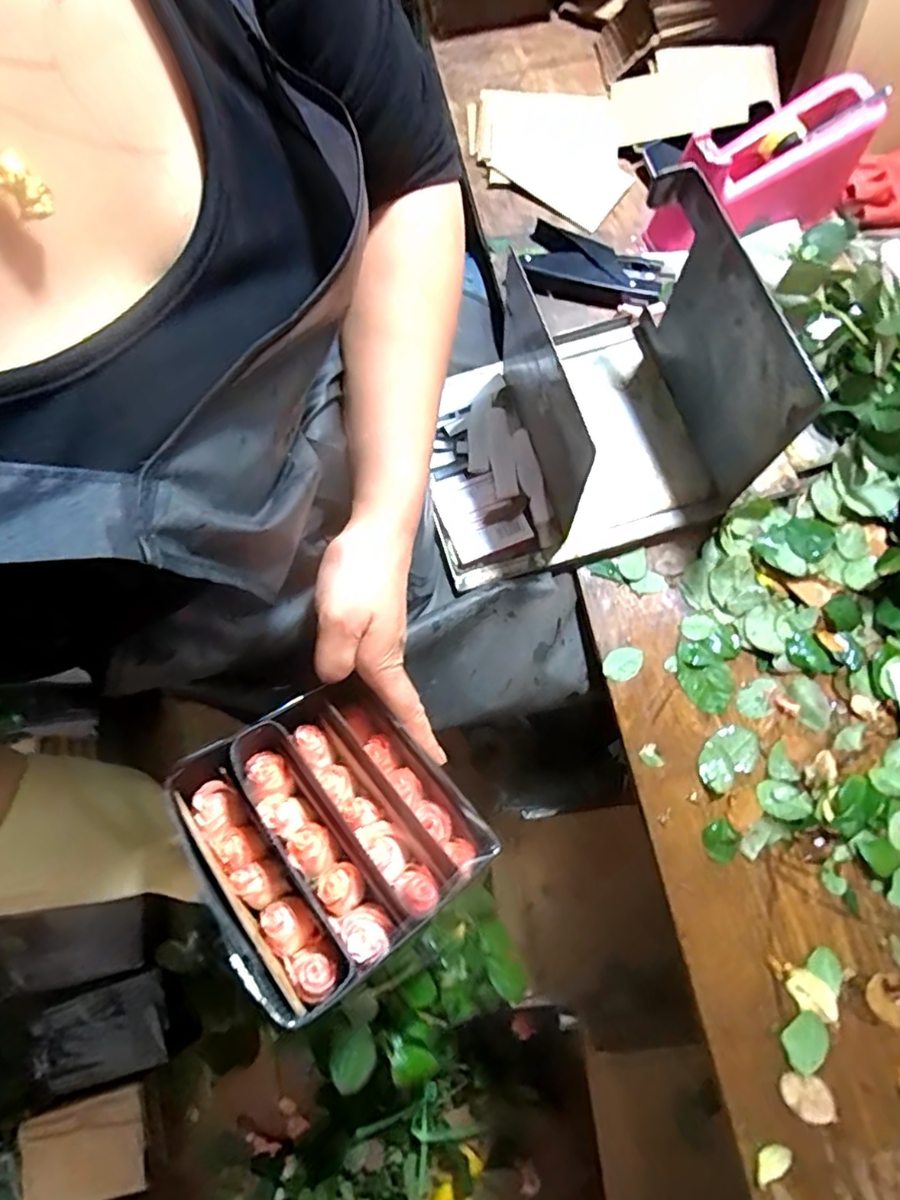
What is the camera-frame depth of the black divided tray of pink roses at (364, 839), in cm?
35.5
